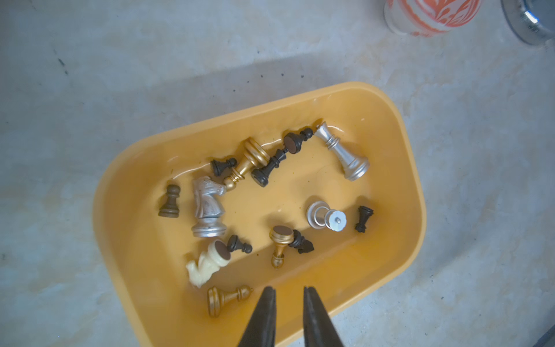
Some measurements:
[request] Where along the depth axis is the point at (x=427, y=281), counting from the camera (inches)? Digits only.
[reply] 10.3
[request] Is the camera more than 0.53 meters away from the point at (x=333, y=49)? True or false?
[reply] False.
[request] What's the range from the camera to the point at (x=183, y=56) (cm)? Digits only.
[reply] 18.6
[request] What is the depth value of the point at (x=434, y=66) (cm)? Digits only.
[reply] 26.8
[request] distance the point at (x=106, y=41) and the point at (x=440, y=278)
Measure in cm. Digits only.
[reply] 45.6
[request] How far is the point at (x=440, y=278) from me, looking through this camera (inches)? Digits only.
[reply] 10.6
